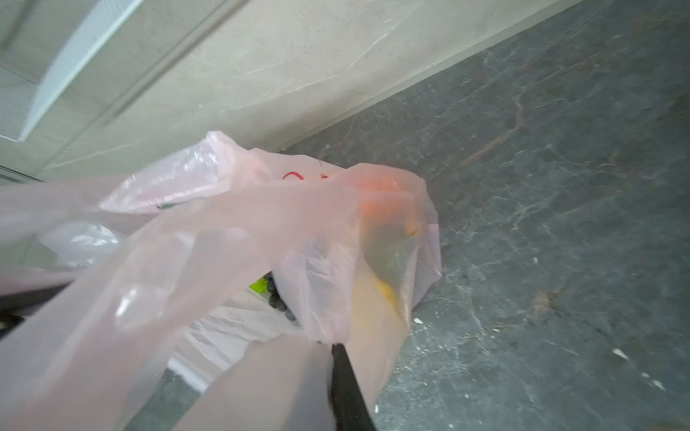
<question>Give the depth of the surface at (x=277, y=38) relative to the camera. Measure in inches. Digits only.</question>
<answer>14.2</answer>
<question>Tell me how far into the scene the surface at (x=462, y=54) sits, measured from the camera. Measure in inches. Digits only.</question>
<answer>14.9</answer>
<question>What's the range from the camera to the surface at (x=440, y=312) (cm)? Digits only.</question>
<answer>27.5</answer>
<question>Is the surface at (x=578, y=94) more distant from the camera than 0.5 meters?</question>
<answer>No</answer>
